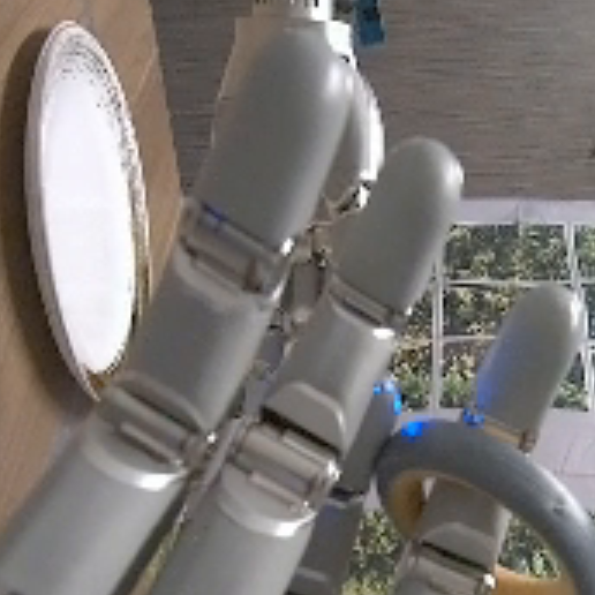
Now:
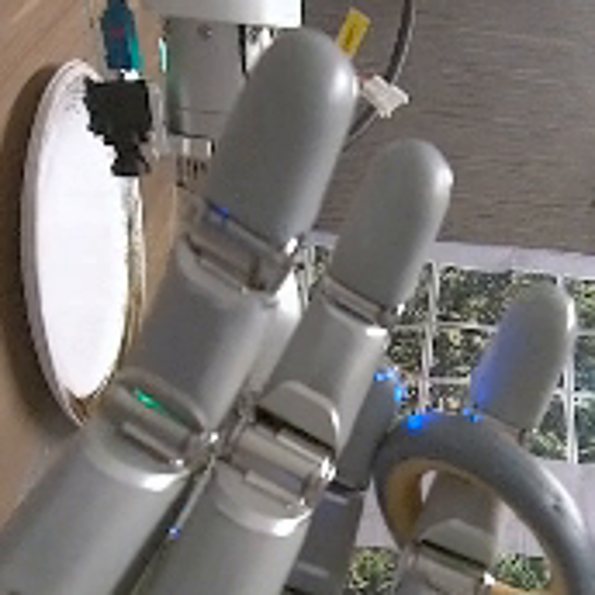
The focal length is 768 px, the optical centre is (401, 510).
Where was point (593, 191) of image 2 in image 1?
[591, 141]
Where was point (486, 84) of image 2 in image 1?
[476, 38]
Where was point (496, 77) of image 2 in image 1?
[486, 30]
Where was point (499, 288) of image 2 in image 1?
[506, 242]
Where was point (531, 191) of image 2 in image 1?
[528, 145]
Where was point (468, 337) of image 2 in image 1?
[478, 293]
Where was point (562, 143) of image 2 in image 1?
[557, 93]
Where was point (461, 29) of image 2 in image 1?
out of view
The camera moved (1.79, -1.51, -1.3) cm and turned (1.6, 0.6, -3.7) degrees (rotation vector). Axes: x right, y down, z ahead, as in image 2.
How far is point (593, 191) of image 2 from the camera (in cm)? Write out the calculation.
Match in image 1: (591, 141)
Lens distortion: small, but non-square pixels can throw off triangulation
Depth by eye: about 208.2 cm
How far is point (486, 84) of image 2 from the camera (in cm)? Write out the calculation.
Match in image 1: (476, 38)
Lens distortion: small, but non-square pixels can throw off triangulation
Depth by eye: about 196.5 cm
